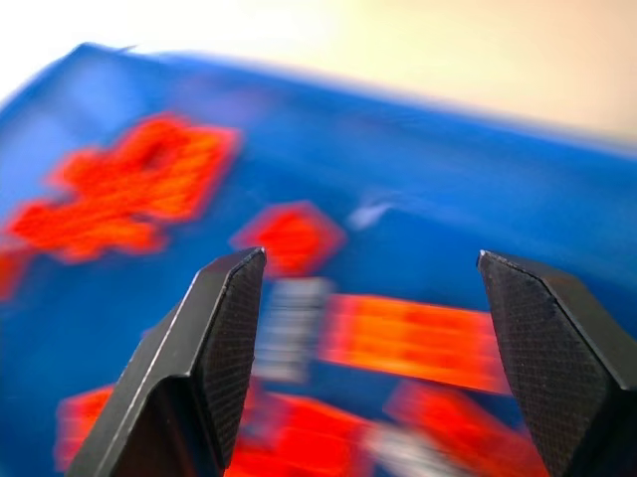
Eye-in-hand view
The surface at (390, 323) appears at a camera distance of 14.5 cm.
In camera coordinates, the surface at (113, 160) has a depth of 22.0 cm.
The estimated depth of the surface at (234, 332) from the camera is 7.3 cm.
